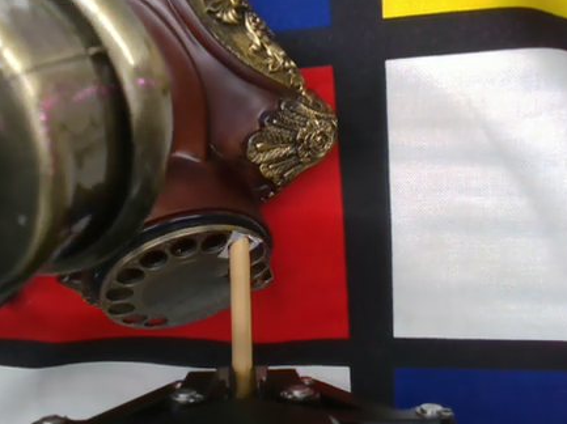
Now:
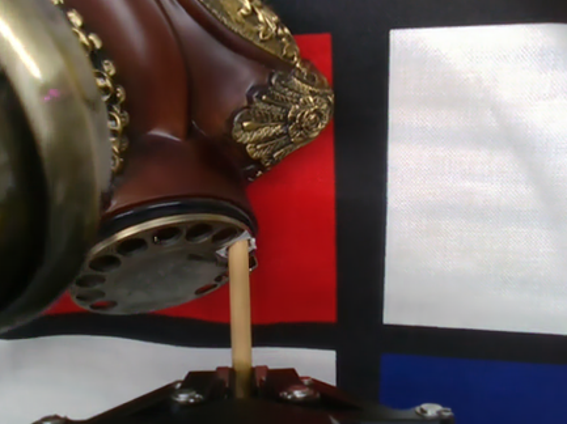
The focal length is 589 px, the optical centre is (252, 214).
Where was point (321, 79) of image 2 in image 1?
[325, 105]
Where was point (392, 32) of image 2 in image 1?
[387, 62]
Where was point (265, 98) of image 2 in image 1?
[275, 122]
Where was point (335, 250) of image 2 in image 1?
[345, 267]
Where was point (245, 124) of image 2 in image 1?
[258, 146]
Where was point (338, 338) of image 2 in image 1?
[351, 354]
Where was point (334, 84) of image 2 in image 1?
[337, 110]
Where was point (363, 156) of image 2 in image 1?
[366, 176]
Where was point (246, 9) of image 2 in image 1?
[256, 45]
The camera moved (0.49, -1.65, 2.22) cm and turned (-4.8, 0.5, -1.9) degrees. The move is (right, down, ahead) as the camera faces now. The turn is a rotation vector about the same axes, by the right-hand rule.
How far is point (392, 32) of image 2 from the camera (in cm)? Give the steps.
In image 1: (387, 62)
Lens distortion: small
Without the rotation = (387, 62) rotated by (4.8, -0.5, 1.9) degrees = (391, 13)
Parallax in y = 13 − 32 = -19 px
Pixels from centre = 13 − 214 = -201 px
Depth = (focal length × move down − pixels from centre × move ahead) ÷ parallax = (589 × (-1.65) − (-201) × 2.22) ÷ (-19) = (-971.85 − (-446.22)) ÷ (-19) = -525.63 ÷ (-19) = 27.7 cm
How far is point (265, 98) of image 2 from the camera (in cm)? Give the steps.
In image 1: (275, 122)
Lens distortion: small
Without the rotation = (275, 122) rotated by (4.8, -0.5, 1.9) degrees = (274, 71)
Parallax in y = 71 − 98 = -27 px
Pixels from centre = 71 − 214 = -143 px
Depth = (focal length × move down − pixels from centre × move ahead) ÷ parallax = (589 × (-1.65) − (-143) × 2.22) ÷ (-27) = (-971.85 − (-317.46)) ÷ (-27) = -654.39 ÷ (-27) = 24.2 cm
